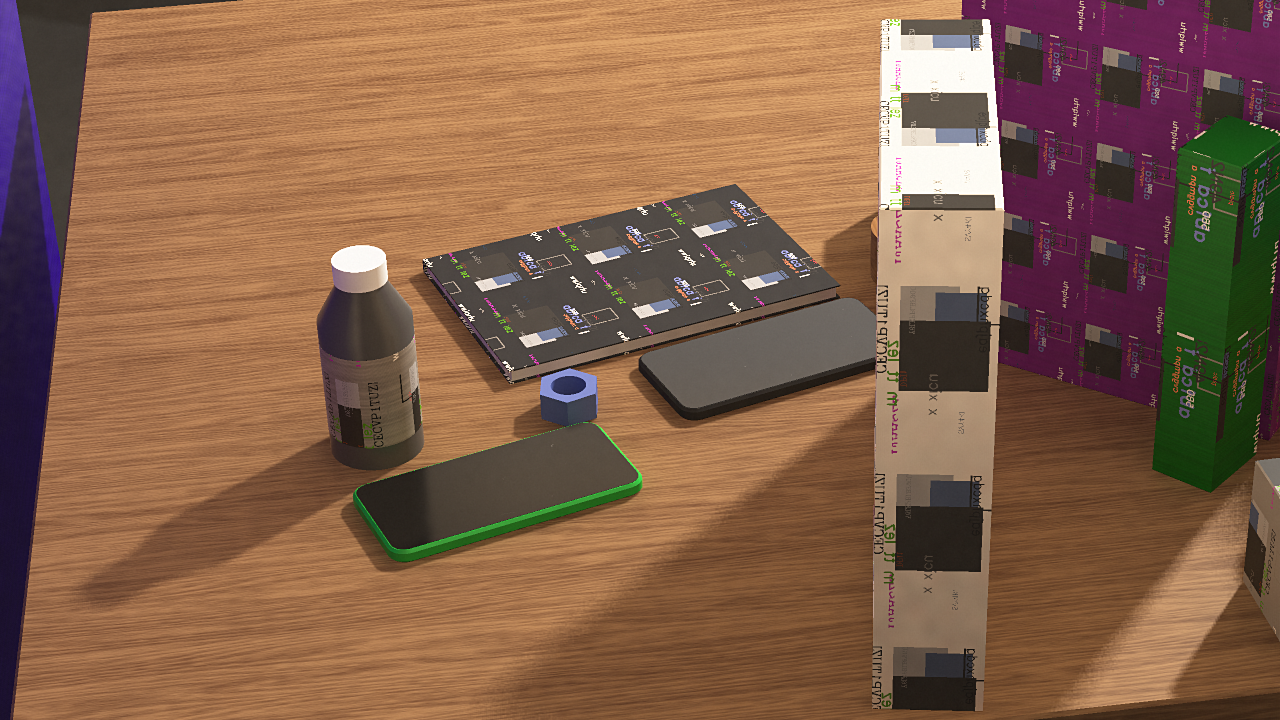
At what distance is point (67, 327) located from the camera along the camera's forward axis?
1645 mm

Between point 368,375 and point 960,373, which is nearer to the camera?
point 960,373

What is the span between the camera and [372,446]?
149.0 centimetres

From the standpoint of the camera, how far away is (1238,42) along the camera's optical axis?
1.386m

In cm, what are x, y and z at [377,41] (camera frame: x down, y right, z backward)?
(-23.7, -19.6, -198.5)

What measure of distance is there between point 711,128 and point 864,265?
217 mm

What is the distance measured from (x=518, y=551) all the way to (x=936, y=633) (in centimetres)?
25.8

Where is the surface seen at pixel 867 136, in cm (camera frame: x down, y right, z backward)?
(-15.3, 15.6, -182.6)

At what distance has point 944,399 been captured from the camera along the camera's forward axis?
120.7cm

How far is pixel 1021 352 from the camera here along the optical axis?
1.559 meters

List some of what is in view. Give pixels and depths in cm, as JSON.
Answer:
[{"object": "bottle", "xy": [369, 365], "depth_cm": 146.2}, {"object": "phone", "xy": [764, 359], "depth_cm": 156.9}]

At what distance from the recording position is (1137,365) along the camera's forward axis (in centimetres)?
151.7

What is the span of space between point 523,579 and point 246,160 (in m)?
0.534

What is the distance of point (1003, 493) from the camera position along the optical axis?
145.8 centimetres

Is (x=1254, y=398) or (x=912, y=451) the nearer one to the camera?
(x=912, y=451)

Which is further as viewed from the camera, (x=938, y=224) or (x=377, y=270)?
(x=377, y=270)

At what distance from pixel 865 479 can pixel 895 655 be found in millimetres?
203

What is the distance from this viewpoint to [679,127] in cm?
184.8
